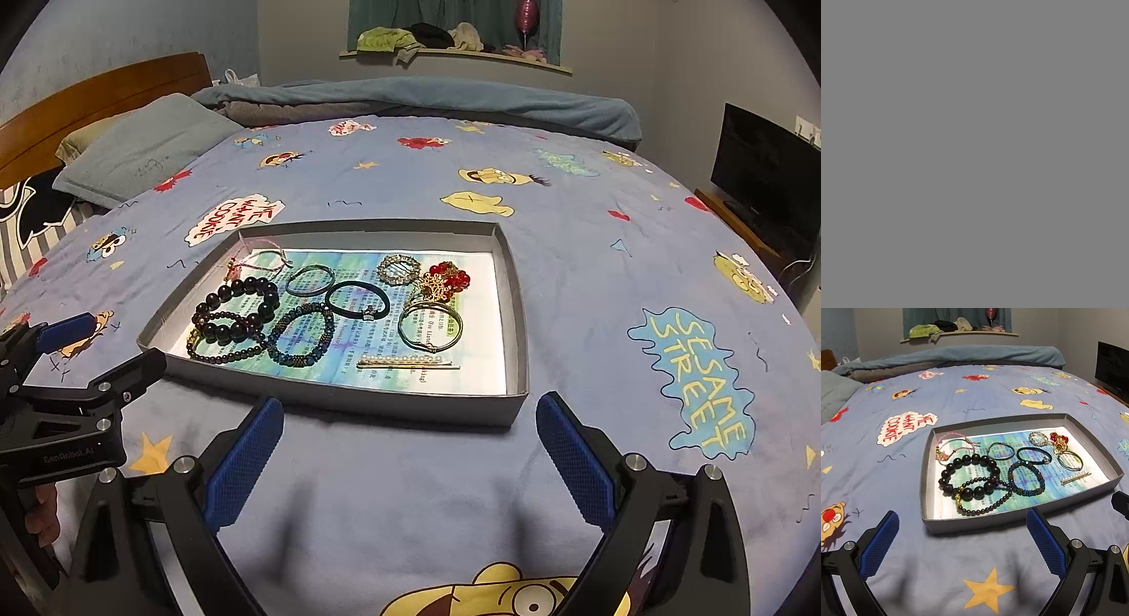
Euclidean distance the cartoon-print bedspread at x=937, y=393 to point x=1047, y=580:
58.4cm
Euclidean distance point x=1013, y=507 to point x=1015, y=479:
5.0cm
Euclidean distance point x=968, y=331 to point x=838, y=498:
241.2cm
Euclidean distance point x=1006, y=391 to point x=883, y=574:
57.1cm
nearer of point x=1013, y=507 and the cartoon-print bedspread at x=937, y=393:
point x=1013, y=507
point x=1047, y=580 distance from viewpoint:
11.9cm
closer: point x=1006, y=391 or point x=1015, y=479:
point x=1015, y=479
